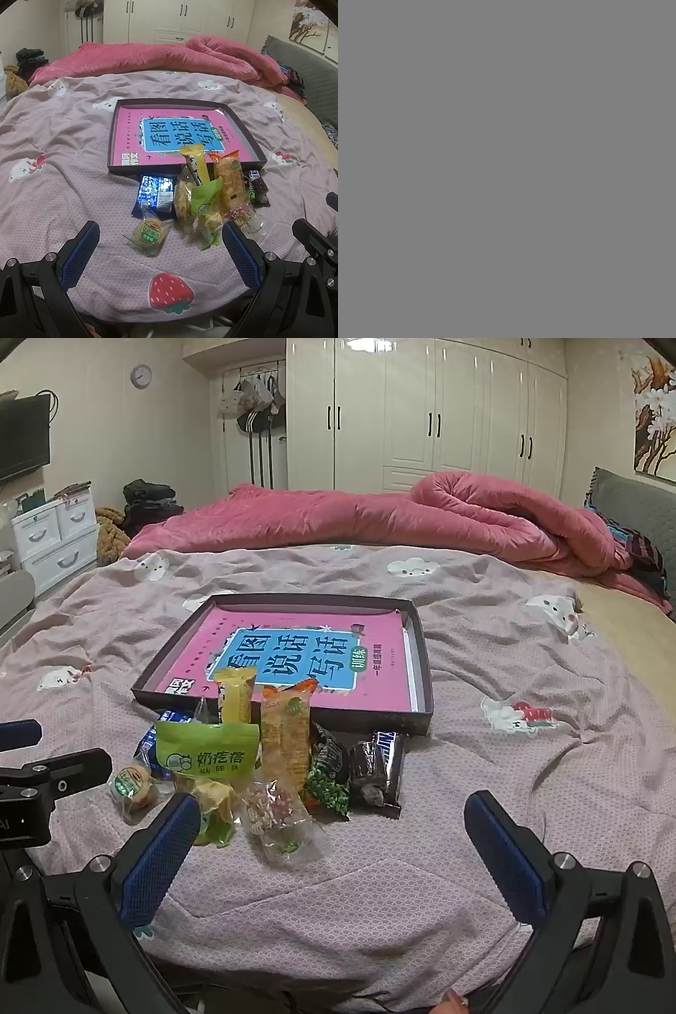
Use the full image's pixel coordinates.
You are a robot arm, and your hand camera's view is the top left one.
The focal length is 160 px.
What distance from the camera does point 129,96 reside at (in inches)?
16.56

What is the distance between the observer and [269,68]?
2.606ft

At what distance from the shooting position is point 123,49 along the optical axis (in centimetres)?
66.6

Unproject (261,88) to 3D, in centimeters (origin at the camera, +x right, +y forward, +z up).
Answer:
(63.7, 86.8, 55.7)

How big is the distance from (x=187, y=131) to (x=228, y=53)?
0.881m

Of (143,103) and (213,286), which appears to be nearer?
(213,286)

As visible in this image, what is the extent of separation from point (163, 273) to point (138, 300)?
0.050 metres

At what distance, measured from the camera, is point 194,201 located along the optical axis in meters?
0.169

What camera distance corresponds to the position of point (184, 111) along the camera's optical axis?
40.5cm

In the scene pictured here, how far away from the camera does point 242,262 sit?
0.074 m

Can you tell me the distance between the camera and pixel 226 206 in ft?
0.682

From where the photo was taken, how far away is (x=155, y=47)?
65.0 centimetres

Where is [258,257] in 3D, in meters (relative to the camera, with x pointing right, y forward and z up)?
(0.048, 0.065, -0.046)

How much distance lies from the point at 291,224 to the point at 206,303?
202mm

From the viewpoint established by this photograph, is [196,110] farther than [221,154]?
Yes

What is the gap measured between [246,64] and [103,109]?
3.081 feet

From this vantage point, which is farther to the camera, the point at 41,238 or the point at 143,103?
the point at 143,103
